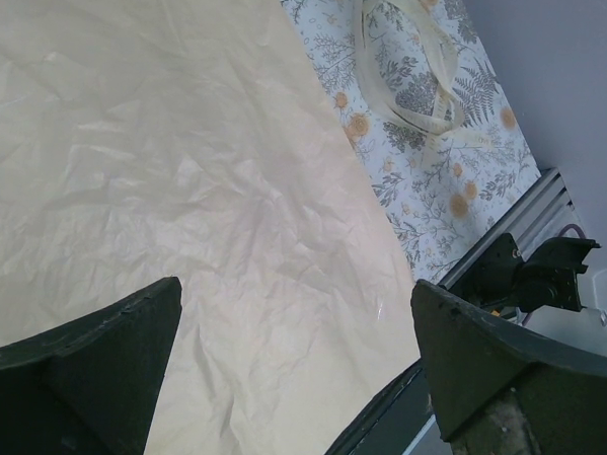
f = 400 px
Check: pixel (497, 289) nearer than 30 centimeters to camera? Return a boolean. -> false
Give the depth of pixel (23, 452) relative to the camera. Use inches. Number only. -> 2.6
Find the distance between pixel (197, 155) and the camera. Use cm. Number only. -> 39.8
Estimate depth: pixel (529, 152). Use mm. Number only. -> 705
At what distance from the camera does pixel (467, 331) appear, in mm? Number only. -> 99
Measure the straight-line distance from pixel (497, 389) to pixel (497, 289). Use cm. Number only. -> 51.5
